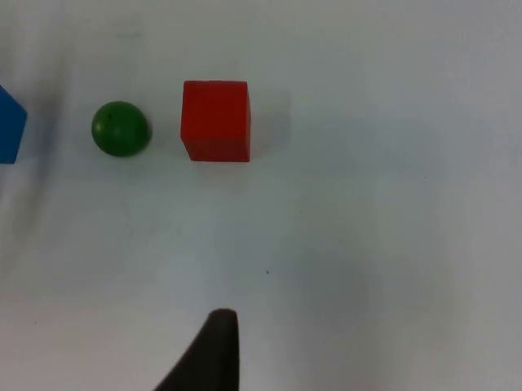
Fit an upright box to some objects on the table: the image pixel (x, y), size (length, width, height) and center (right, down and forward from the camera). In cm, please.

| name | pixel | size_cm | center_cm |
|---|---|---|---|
| red cube | [215, 121] | [4.9, 4.6, 5.6] | [-3.2, -5.4, 38.9] |
| green ball | [119, 129] | [4.1, 3.8, 3.9] | [-10.8, -4.8, 39.9] |

